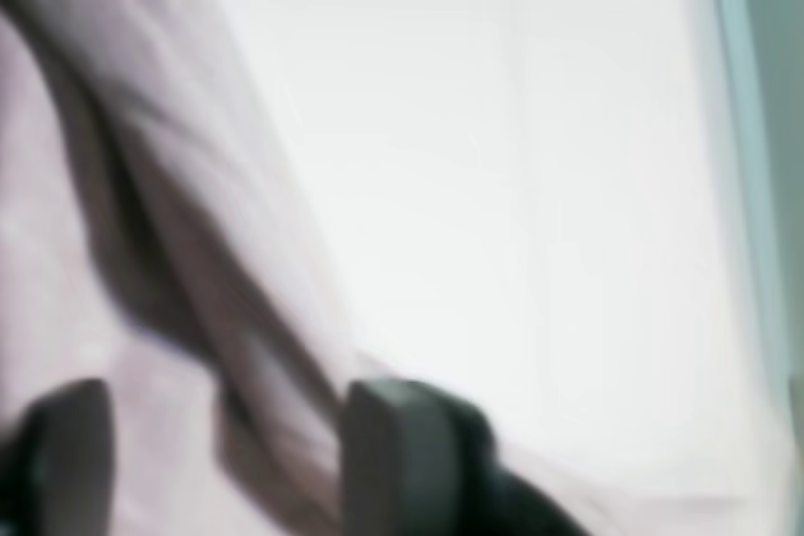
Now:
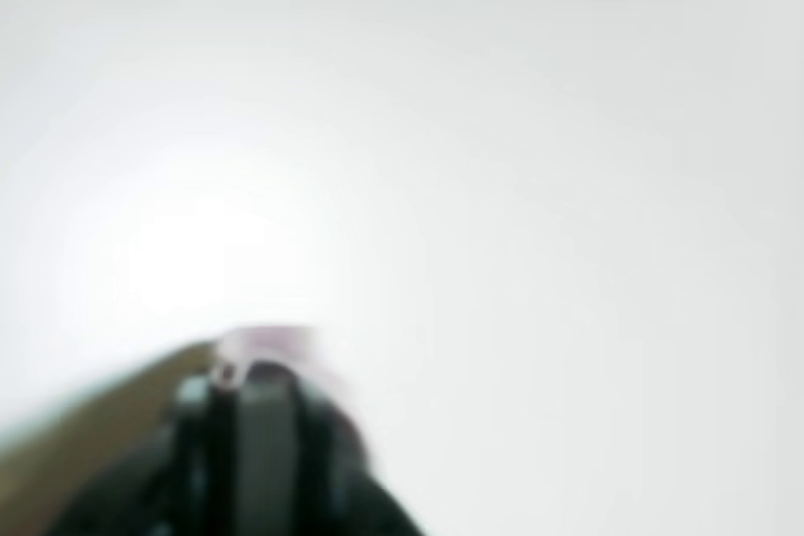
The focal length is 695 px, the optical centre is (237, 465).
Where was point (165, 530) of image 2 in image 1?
on the gripper
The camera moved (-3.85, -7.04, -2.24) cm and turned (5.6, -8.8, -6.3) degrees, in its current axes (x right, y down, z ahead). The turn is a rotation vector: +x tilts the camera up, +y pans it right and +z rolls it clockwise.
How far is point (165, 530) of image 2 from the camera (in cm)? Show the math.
Same point in image 1: it moves with the camera, so can't triangulate
Depth ≈ 8.8 cm
